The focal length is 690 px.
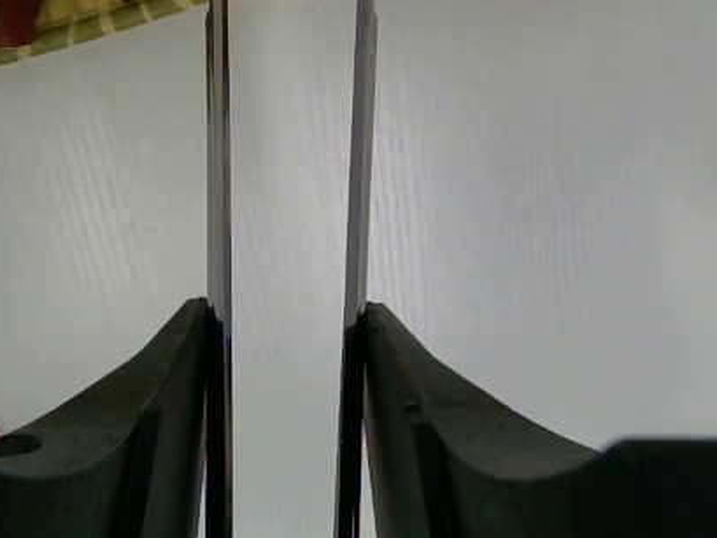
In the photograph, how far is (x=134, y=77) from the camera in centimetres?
26.2

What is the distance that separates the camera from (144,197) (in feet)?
0.918

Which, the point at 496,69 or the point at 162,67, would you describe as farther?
the point at 496,69

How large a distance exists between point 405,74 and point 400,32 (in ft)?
0.055

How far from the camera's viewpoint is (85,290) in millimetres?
290

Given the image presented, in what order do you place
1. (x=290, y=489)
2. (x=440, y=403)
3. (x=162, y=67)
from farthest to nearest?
(x=290, y=489)
(x=162, y=67)
(x=440, y=403)

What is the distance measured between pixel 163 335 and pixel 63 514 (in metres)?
0.070

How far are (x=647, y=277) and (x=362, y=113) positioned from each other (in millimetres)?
156

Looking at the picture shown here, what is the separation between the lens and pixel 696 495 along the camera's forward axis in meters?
0.035

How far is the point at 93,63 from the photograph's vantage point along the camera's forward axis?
258 mm

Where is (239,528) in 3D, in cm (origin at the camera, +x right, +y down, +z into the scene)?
(-6.0, 13.0, 34.5)

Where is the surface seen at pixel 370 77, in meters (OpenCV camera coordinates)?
(0.005, -0.078, 0.276)

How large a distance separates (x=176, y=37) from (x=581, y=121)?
17.2 centimetres

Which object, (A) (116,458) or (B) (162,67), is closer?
(A) (116,458)

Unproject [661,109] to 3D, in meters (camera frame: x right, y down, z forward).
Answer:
(0.129, -0.069, 0.299)

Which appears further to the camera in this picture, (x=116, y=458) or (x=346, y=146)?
(x=346, y=146)

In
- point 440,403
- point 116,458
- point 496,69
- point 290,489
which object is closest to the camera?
point 116,458

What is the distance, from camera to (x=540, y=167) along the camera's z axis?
0.301m

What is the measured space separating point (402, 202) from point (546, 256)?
72 mm

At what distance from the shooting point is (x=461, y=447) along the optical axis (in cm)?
7.4

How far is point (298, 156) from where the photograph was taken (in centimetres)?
28.3

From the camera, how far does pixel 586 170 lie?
0.998ft
